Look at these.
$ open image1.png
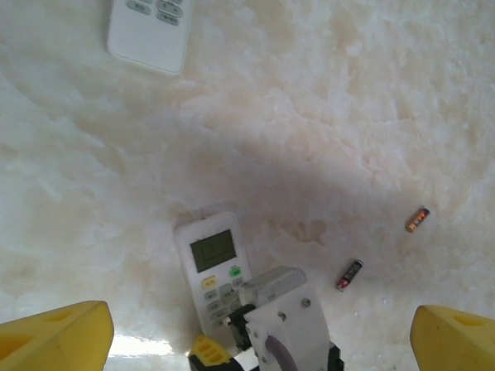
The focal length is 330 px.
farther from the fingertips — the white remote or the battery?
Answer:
the battery
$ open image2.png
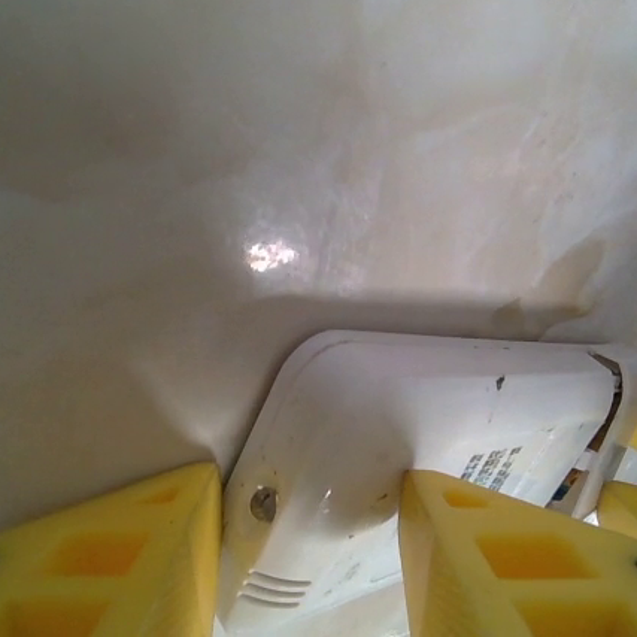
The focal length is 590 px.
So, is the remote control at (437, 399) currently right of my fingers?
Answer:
yes
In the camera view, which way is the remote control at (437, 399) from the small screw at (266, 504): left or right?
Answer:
right
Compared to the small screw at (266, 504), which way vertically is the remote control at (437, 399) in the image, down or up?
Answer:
up
